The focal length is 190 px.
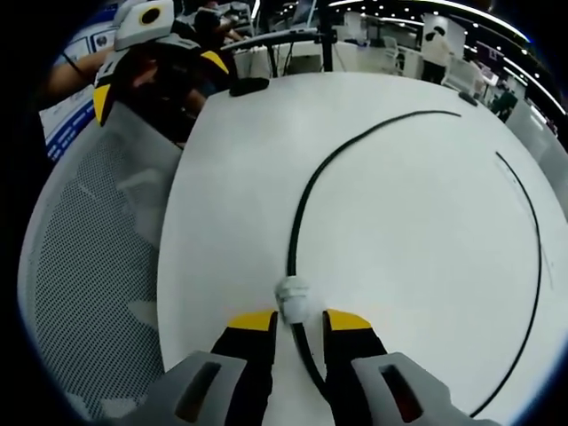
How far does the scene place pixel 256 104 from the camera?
32.3 centimetres

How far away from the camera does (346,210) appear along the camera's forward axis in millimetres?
170

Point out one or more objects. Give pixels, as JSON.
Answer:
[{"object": "white cable gland", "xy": [293, 297]}, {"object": "black cable", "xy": [306, 195]}]

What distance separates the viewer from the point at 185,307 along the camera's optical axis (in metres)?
0.14

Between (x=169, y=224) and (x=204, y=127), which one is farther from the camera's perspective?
(x=204, y=127)

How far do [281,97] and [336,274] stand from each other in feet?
1.18

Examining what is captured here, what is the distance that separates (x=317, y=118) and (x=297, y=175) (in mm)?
135

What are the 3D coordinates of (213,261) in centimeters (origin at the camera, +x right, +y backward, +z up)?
(-7.1, -15.7, -3.6)

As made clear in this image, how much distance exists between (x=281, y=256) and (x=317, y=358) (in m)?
0.09

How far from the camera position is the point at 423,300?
0.12 metres

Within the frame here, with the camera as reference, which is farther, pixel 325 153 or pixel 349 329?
pixel 325 153

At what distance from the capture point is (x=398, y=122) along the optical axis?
250mm

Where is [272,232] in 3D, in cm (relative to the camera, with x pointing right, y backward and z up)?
(-1.7, -16.7, -1.0)

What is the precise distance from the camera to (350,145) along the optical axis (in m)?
0.22

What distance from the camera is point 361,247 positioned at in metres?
0.15

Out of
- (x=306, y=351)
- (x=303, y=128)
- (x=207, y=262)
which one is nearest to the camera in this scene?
(x=306, y=351)

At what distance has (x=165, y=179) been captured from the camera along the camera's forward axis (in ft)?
0.77

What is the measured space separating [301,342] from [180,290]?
0.381ft
